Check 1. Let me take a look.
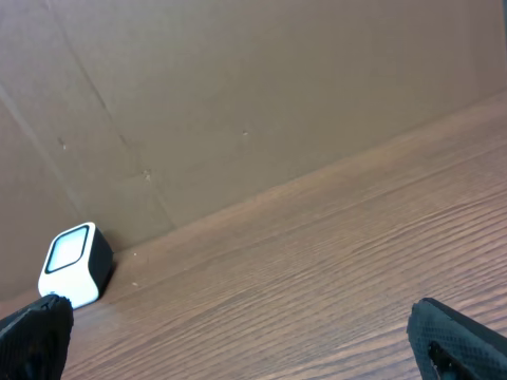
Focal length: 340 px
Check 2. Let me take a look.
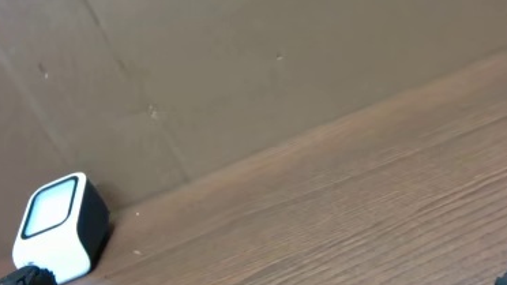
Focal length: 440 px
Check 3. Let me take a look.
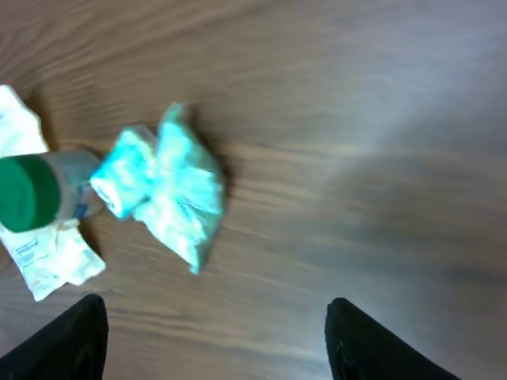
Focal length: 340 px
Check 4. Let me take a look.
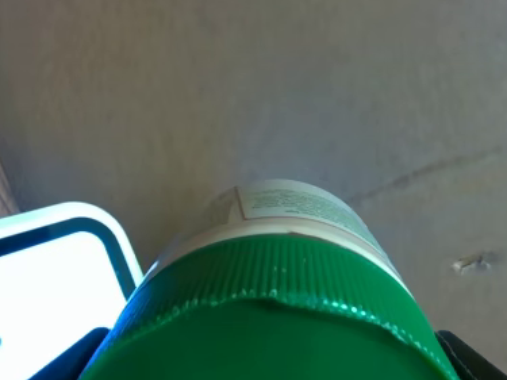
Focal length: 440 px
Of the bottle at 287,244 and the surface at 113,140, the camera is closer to the bottle at 287,244.
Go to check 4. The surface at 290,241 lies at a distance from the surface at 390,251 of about 135 mm.
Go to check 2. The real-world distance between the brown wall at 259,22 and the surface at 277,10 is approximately 29 mm.
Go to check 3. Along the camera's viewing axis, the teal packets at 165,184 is 262 mm out.
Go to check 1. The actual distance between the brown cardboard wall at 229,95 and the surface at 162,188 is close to 209 mm.
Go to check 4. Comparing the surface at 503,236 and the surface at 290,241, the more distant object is the surface at 503,236.
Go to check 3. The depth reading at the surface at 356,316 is 80 mm.
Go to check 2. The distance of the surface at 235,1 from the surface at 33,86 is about 298 mm.
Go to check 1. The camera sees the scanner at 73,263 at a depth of 535 mm.
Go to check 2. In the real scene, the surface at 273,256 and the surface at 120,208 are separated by 345 mm, point to point.
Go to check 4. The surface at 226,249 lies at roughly 81 mm from the camera.
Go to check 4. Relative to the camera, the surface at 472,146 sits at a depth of 185 mm.
